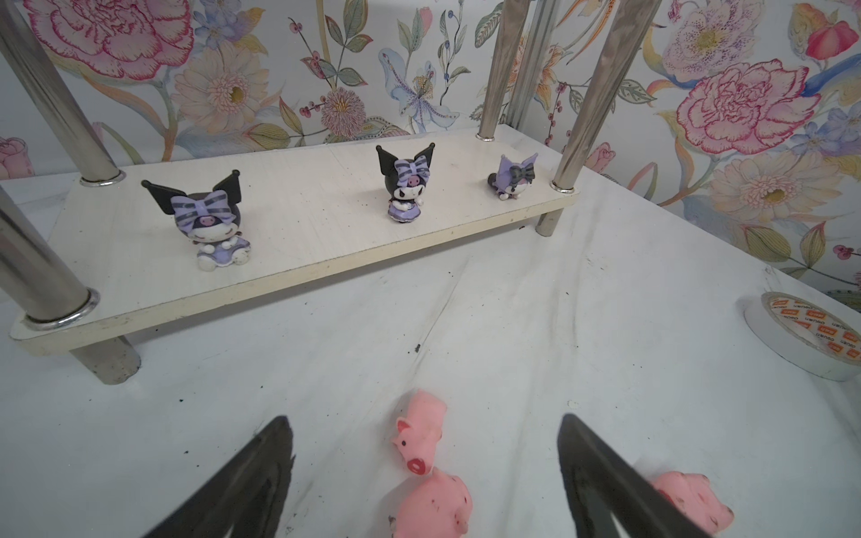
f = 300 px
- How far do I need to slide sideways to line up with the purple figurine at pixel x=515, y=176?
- right 98 mm
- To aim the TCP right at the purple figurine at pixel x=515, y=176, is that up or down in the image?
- up
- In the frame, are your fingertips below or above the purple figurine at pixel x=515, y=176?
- below
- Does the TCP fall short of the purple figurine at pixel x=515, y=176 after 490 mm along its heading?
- no
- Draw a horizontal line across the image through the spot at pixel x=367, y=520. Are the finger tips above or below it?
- above
